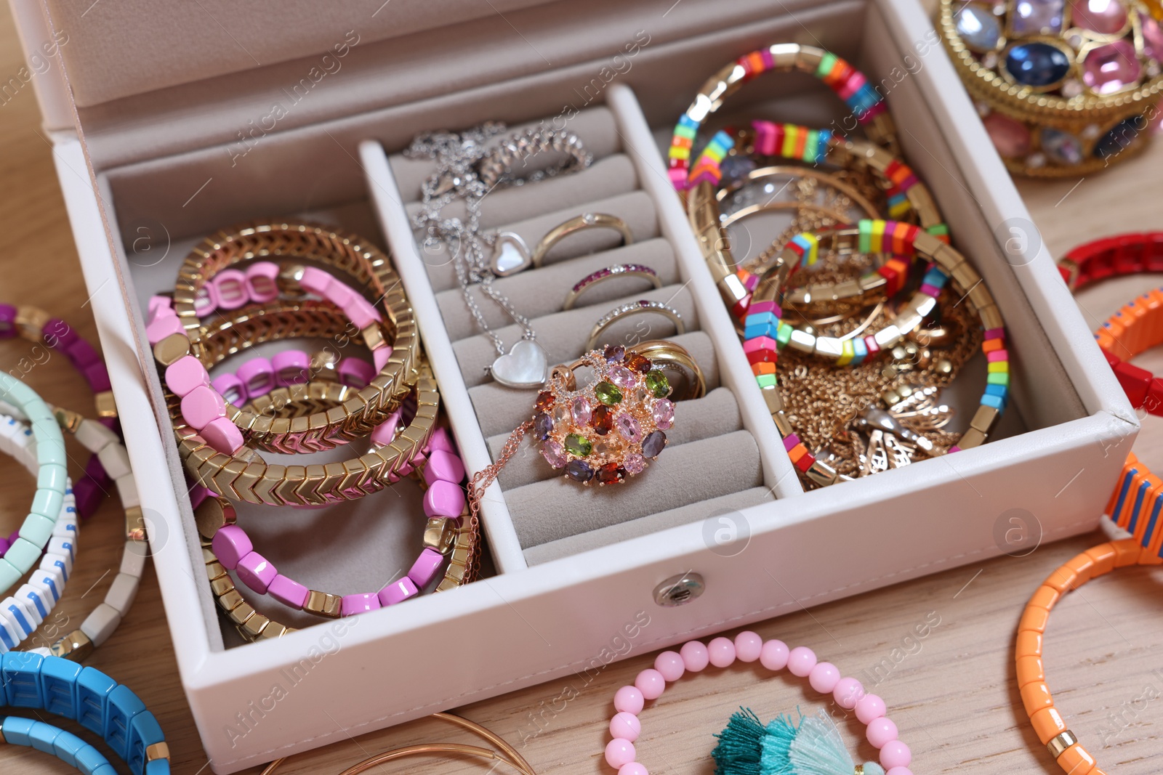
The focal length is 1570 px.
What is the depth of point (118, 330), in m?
0.37
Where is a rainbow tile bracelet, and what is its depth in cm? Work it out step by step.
Pixel: (910, 317)
Edges: (744, 336), (1000, 315)
Size in the image = sqrt((1000 - 744)^2 + (336 - 315)^2) = 257 px
Physical size: about 6.7 cm
Distance = focal length * physical size / size in the image = 1570 * 6.7 / 257 = 40.9 cm
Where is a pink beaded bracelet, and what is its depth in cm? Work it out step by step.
Pixel: (395, 592)
Edges: (253, 589), (462, 494)
Size in the image = sqrt((462 - 253)^2 + (589 - 494)^2) = 230 px
Physical size: about 5.5 cm
Distance = focal length * physical size / size in the image = 1570 * 5.5 / 230 = 37.5 cm
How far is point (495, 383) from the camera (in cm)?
39.4
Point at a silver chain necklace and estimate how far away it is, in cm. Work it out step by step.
Pixel: (471, 236)
Edges: (448, 131), (517, 387)
Size in the image = sqrt((517 - 448)^2 + (387 - 131)^2) = 265 px
Physical size: about 7.0 cm
Distance = focal length * physical size / size in the image = 1570 * 7.0 / 265 = 41.5 cm
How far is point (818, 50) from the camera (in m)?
0.43
